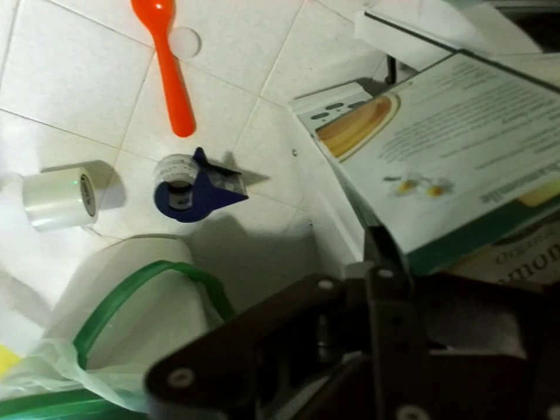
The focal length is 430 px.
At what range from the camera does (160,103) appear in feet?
1.42

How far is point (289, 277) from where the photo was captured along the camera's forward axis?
594mm

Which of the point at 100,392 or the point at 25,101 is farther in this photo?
the point at 25,101

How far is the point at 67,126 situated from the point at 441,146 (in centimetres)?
38.4

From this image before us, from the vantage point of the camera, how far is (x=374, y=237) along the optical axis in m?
0.15

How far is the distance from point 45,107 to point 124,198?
117mm

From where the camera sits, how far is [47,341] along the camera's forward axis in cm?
34.1

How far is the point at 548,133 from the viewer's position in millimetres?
134

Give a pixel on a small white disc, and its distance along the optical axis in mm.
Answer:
[188,42], 407 mm

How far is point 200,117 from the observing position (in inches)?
17.75

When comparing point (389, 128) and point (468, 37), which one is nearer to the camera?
point (389, 128)

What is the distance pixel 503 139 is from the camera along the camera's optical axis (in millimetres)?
141

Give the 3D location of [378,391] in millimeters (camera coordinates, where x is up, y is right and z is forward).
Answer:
(-32, 17, 73)

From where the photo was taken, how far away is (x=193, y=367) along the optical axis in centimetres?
9.0

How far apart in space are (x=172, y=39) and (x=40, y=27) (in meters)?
0.11

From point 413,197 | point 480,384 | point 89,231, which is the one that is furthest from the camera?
point 89,231

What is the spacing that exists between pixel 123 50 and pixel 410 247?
36.8cm

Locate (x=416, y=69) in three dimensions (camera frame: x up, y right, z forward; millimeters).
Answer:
(109, 106, 327)
